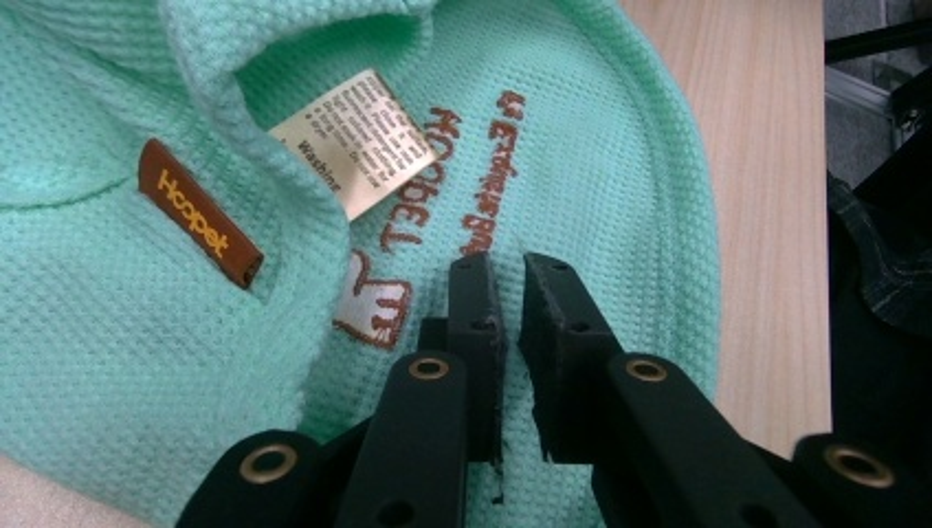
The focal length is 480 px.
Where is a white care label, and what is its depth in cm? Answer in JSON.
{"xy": [354, 135], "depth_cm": 9.5}
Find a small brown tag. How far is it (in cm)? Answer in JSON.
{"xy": [170, 185], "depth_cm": 8.8}
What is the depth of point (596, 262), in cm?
10.9
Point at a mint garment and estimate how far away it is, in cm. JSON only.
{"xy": [159, 361], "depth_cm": 8.3}
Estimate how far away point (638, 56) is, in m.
0.14
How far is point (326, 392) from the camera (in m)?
0.08
